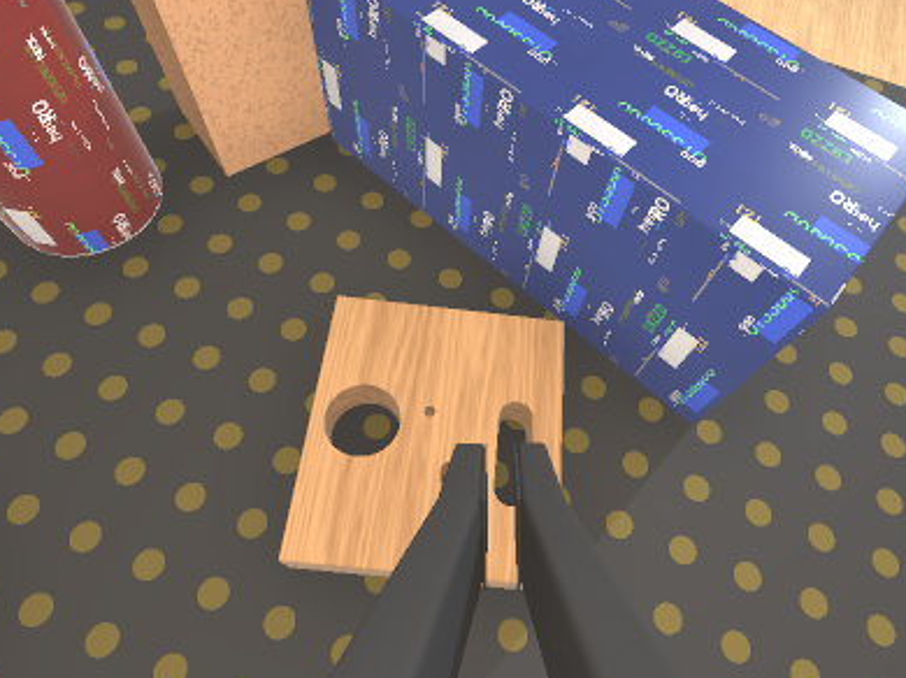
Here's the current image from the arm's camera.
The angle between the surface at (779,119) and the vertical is 90 deg.
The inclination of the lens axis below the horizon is 63 deg.
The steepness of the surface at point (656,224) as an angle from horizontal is 90 deg.
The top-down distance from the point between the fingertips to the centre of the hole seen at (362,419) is 6.1 cm.
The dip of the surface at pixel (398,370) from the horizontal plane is 0 deg.
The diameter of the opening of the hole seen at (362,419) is 2.9 cm.
